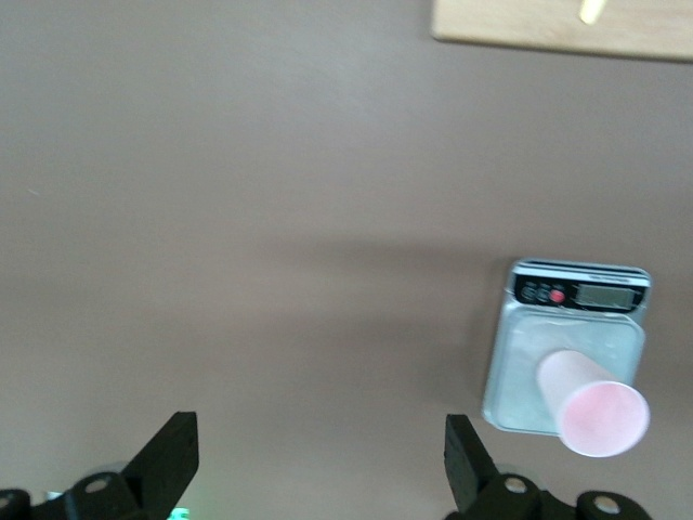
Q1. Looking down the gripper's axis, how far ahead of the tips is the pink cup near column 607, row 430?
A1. Around 198 mm.

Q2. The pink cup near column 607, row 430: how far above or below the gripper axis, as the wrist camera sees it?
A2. Down by 103 mm.

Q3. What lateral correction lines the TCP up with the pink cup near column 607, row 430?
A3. Right by 240 mm.

